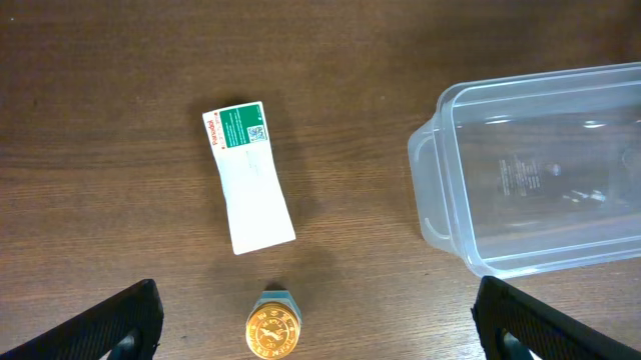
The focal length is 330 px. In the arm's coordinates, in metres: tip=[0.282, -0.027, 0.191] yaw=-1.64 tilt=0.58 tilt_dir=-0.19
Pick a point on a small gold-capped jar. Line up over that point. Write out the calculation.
Small gold-capped jar: pixel (272, 333)
Where the gripper would land: (302, 245)
Gap right in the picture ≈ -0.022 m
Gap up in the picture ≈ -0.059 m
Picture right, in the arm's axes = (cos(yaw), sin(yaw)) = (cos(-1.64), sin(-1.64)) = (-0.069, -0.998)
Picture up, in the arm's axes = (-sin(yaw), cos(yaw)) = (0.998, -0.069)
Move = gap right × picture right + gap up × picture up = -0.022 × (-0.069, -0.998) + (-0.059) × (0.998, -0.069) = (-0.057, 0.026) m
New position = tip + move = (0.282, -0.027) + (-0.057, 0.026) = (0.225, -0.001) m
Length of the move = √((-0.057)² + 0.026²) = 0.063 m
Lined up to begin with (within 0.02 m)? 0.063 ≥ 0.02, so no
